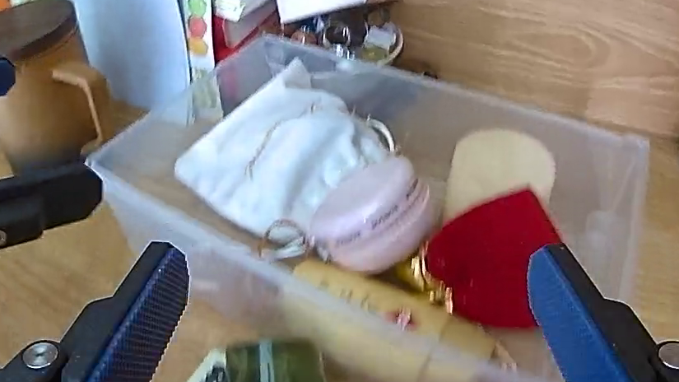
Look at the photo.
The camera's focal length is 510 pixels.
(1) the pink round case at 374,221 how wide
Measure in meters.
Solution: Maybe 0.062 m.
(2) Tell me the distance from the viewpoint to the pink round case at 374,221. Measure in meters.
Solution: 0.229 m or so.
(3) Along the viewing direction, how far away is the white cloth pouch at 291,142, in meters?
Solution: About 0.290 m.
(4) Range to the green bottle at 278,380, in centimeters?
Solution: It's 17.7 cm away.
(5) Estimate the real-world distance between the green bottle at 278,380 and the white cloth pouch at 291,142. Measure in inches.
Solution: Roughly 5.6 in.
